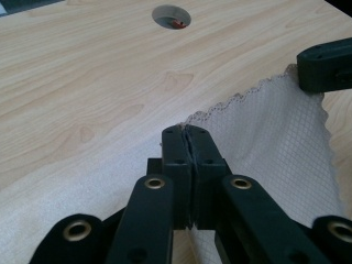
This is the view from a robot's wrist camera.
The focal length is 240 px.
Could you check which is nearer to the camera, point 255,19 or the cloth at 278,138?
cloth at 278,138

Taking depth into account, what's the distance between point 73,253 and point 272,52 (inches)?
12.2

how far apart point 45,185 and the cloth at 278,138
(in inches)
6.5

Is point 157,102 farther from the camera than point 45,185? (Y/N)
Y.

